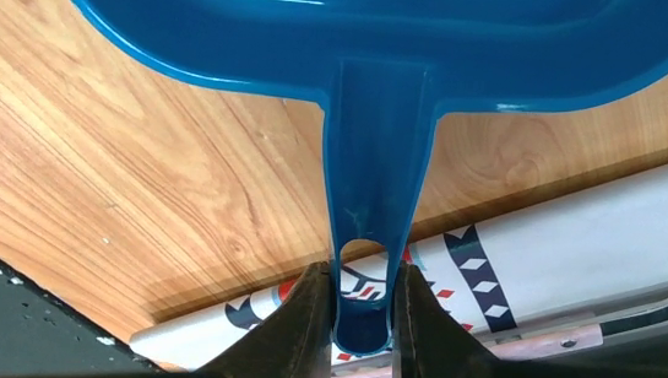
(1) Distance of pixel (358, 21) from the lens, in centimetres? Leave out the unit.
Solution: 11.2
(2) What's the z-distance of pixel (70, 9) from the camera, in centimetres? Leave out the unit.
Solution: 12.2
(3) Tell me which of pixel (505, 237) and pixel (514, 101) is more distant from the lens.
Solution: pixel (505, 237)
